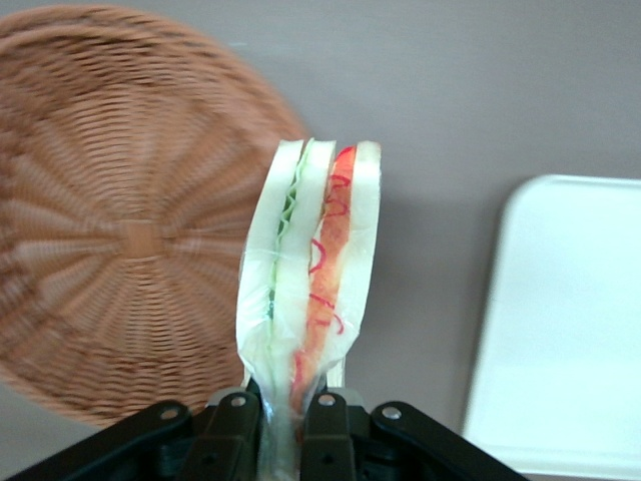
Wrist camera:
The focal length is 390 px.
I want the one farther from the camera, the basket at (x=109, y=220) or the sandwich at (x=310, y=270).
basket
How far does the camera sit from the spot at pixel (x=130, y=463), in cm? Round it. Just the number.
9
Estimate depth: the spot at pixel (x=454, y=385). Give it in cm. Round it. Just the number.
34
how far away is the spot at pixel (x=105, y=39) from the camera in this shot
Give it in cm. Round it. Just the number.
23
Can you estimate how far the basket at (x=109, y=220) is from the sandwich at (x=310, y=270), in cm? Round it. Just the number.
24
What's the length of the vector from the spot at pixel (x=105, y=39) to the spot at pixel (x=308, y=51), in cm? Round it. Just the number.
13
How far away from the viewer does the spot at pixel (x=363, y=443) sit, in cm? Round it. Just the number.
11
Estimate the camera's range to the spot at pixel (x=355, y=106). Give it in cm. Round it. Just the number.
28
